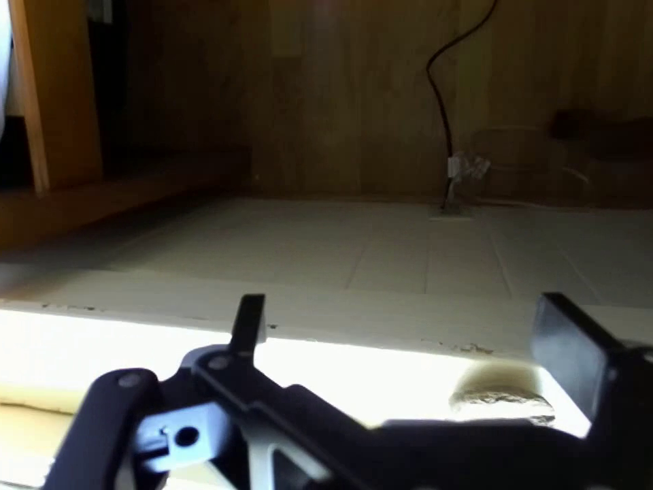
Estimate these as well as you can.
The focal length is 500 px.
camera range to point (254, 89) (inches) = 42.0
camera range to point (571, 365) (inches) = 5.5
camera range to point (577, 401) (inches) = 5.4
camera range to point (537, 350) (inches) = 6.3
camera range to point (256, 403) (inches) = 3.6
camera range to point (374, 269) (inches) = 22.5
point (346, 96) depth (from camera) (inches) = 40.8
